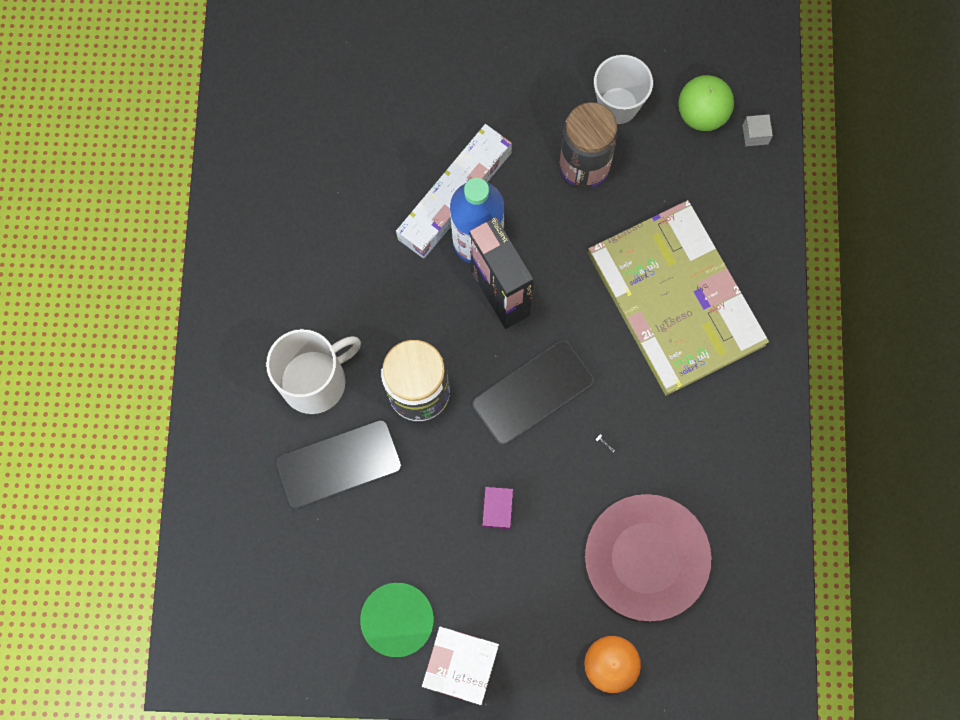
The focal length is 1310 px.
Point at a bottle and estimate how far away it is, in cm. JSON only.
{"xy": [473, 212], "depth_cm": 163.8}
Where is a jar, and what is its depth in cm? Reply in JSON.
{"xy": [416, 380], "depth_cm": 162.0}
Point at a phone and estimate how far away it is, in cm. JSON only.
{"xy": [338, 464], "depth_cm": 172.5}
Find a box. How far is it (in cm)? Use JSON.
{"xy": [460, 665], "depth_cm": 148.3}
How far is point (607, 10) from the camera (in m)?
1.881
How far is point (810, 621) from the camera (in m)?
1.681
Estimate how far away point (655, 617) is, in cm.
166.6
